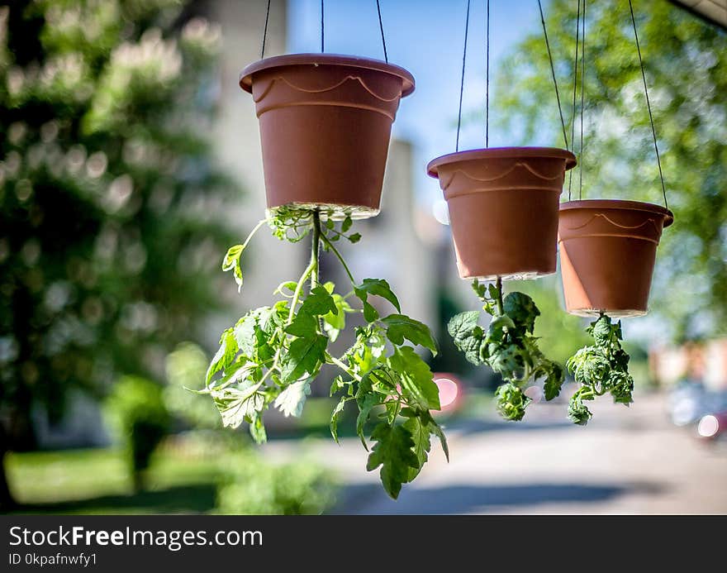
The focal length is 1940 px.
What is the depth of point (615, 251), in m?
2.576
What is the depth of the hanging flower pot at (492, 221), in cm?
234.4
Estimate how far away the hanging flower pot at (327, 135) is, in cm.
232.0
